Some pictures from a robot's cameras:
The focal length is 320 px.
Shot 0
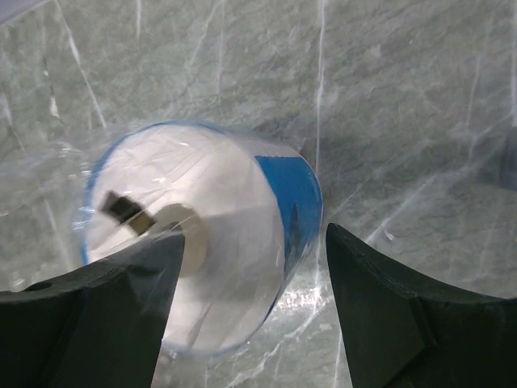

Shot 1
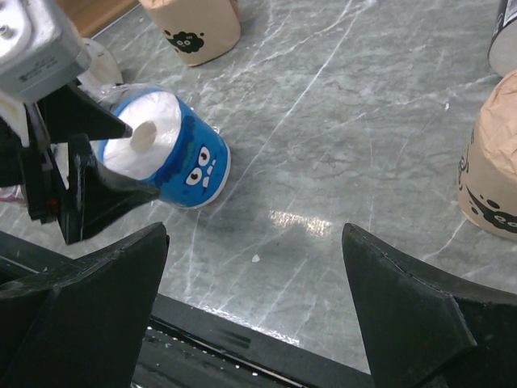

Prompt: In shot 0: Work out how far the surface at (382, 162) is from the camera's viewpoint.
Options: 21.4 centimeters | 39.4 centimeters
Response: 21.4 centimeters

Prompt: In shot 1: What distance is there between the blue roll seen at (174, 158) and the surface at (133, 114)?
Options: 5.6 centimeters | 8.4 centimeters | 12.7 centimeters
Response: 8.4 centimeters

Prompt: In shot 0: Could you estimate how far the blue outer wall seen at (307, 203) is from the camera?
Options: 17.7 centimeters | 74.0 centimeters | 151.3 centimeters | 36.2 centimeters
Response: 17.7 centimeters

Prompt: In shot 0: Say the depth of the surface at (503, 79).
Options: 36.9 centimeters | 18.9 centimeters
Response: 18.9 centimeters

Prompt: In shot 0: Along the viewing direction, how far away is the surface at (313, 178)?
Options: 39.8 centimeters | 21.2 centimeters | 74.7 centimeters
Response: 21.2 centimeters

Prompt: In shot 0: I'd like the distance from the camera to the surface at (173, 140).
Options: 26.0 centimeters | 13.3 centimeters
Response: 13.3 centimeters

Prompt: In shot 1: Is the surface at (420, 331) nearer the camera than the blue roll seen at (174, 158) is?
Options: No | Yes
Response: Yes

